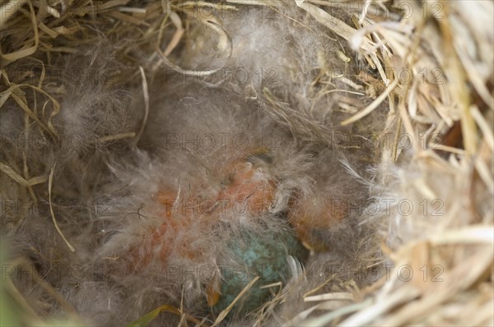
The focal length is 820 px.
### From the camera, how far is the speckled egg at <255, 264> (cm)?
14.8 cm.

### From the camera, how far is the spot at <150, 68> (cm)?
16.8 cm.

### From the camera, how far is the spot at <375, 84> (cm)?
15.3 cm.

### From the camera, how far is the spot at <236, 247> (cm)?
14.9 cm.

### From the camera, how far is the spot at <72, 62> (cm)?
16.1 cm.

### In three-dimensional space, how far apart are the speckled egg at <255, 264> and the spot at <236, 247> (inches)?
0.2 in.

